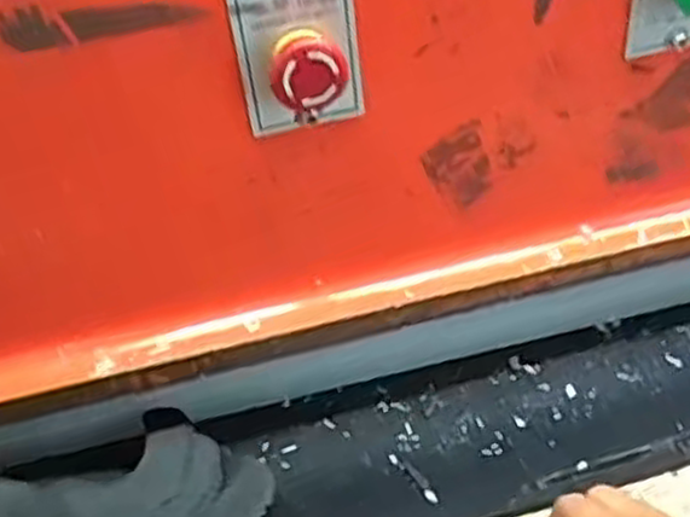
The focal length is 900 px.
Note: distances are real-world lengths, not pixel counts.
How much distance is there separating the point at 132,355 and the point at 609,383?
318 mm

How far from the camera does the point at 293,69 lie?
1.404 feet

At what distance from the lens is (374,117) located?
0.48m

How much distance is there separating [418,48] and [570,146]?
0.12m

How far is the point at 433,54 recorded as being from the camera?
470 millimetres

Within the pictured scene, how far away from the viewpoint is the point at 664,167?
56.2 centimetres

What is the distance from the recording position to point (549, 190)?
0.55 metres

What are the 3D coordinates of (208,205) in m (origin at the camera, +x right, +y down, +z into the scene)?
(-0.076, -0.029, 0.505)

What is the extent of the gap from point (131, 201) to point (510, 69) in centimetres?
21.7

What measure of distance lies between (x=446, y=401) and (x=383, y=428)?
0.05 m

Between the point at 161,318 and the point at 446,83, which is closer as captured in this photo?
the point at 446,83

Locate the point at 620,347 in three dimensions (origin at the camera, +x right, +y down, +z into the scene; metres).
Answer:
(0.198, 0.064, 0.636)

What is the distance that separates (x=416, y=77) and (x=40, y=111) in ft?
0.62

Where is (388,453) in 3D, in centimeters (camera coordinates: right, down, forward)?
(2.8, 12.7, 58.0)

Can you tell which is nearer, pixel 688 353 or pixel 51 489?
pixel 51 489

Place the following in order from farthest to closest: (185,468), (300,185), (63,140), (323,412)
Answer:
(323,412)
(185,468)
(300,185)
(63,140)

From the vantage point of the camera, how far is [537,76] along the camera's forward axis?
496mm

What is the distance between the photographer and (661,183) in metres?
0.57

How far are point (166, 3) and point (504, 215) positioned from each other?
0.24 m

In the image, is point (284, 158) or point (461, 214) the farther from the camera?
point (461, 214)

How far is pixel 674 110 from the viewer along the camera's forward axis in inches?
21.02

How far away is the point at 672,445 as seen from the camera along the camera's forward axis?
0.55 m

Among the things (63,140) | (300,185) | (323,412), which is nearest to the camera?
(63,140)
